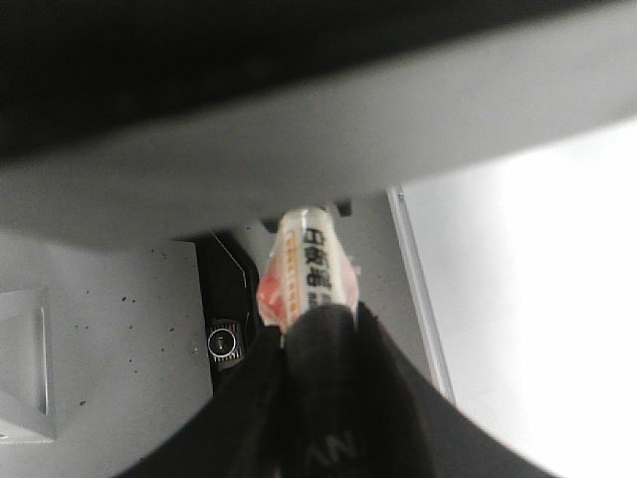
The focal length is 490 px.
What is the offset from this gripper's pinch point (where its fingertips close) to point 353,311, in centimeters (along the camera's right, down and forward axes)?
(0.6, -1.2, 0.2)

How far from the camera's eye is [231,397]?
0.267 feet

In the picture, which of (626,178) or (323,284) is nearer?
(323,284)

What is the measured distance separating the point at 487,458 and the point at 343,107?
0.276 feet

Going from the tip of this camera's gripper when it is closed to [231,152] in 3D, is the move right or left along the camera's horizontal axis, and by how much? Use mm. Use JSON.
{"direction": "left", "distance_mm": 26}

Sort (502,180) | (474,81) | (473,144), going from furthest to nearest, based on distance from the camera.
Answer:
(502,180)
(473,144)
(474,81)

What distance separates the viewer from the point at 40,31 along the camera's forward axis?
0.117 metres

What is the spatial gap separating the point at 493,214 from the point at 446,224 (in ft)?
0.144

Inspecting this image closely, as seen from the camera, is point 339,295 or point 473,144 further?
point 473,144

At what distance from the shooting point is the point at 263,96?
0.118 metres

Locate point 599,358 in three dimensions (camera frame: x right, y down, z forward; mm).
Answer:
(164, 75, 285)

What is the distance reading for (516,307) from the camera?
1.083 feet

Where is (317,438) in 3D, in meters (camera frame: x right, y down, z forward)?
(0.000, 0.035, 0.081)

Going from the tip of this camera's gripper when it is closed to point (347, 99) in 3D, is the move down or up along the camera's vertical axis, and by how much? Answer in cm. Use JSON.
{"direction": "up", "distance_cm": 6.3}

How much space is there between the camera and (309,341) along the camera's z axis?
103 millimetres

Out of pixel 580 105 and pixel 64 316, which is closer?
pixel 580 105

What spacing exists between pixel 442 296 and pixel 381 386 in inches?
12.42

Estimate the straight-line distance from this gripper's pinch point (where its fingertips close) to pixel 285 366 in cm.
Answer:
2.4

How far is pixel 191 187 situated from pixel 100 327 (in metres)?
0.525

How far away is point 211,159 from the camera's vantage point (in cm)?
13.4

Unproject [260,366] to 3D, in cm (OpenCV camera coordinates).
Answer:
(-1.0, 2.6, 9.1)

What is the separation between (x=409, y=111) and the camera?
12.5 centimetres

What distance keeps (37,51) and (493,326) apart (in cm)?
31.8

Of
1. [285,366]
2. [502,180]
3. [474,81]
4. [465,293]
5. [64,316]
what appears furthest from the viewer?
[64,316]

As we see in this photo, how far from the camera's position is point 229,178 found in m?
0.143

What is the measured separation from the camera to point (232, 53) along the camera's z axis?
11.5cm

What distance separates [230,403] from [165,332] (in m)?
0.704
